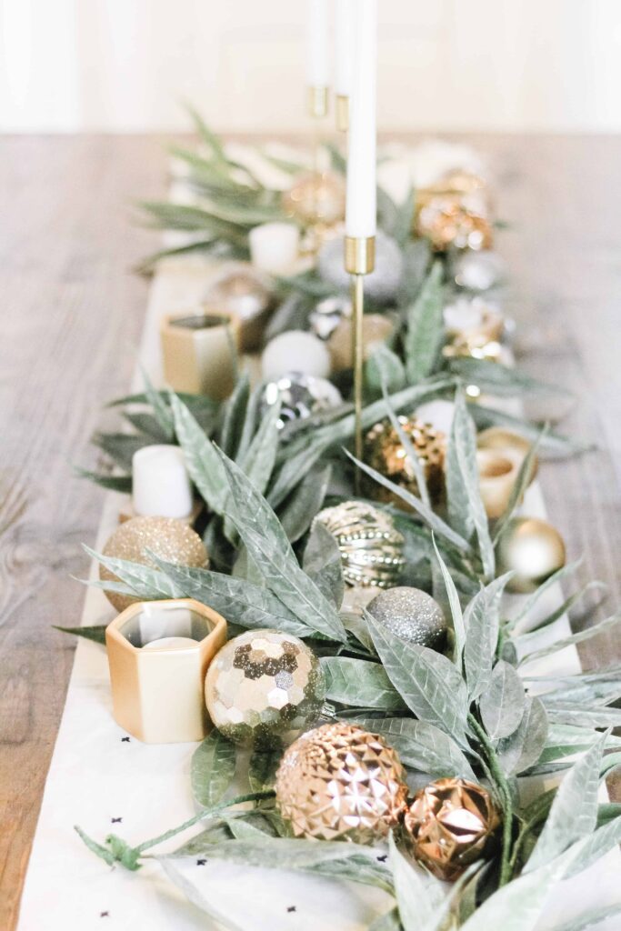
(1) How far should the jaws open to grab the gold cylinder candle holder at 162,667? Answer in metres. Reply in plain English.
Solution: A grasp on the gold cylinder candle holder at 162,667 requires a jaw opening of about 0.062 metres.
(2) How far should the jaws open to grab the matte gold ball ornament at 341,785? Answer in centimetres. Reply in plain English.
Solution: The matte gold ball ornament at 341,785 is roughly 7.5 centimetres across.
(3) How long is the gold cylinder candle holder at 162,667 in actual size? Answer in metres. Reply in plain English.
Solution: From one end to the other, the gold cylinder candle holder at 162,667 is roughly 0.090 metres.
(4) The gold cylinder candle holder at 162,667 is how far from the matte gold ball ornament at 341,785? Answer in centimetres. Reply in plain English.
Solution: The distance of the matte gold ball ornament at 341,785 from the gold cylinder candle holder at 162,667 is about 14.7 centimetres.
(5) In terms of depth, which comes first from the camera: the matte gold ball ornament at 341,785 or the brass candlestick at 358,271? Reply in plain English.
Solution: Between the brass candlestick at 358,271 and the matte gold ball ornament at 341,785, the nearer to the camera turns out to be the matte gold ball ornament.
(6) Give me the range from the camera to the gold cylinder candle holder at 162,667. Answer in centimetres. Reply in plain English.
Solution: The camera is separated from the gold cylinder candle holder at 162,667 by 103.8 centimetres.
